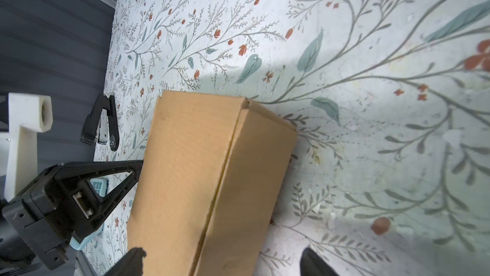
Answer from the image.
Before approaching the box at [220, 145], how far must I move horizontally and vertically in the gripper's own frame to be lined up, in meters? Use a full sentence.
Move the gripper 0.001 meters to the right and 0.040 meters up.
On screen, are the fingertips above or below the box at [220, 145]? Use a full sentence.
In the image, the fingertips are below the box at [220, 145].
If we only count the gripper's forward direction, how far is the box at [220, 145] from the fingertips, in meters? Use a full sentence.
In the pointing direction, the distance still to close between the jaws and the box at [220, 145] is 0.036 meters.
